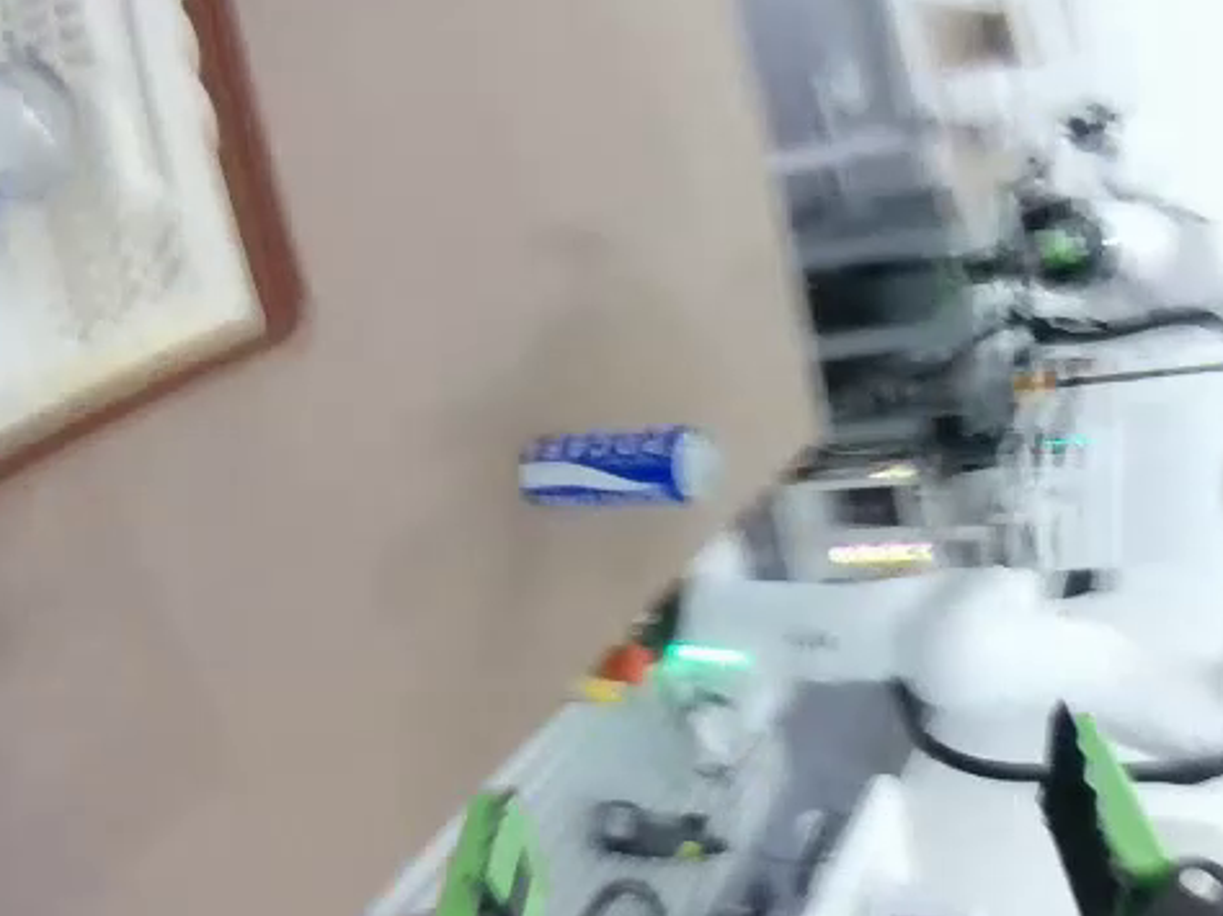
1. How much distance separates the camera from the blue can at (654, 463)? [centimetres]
The blue can at (654, 463) sits 60 cm from the camera.
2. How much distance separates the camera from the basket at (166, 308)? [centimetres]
The basket at (166, 308) sits 27 cm from the camera.
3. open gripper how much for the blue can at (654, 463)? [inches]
The real-world width of the blue can at (654, 463) is close to 2 in.
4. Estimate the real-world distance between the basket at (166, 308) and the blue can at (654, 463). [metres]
The distance separating the basket at (166, 308) and the blue can at (654, 463) is roughly 0.36 m.
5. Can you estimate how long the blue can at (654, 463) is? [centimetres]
At its longest, the blue can at (654, 463) measures roughly 14 cm.
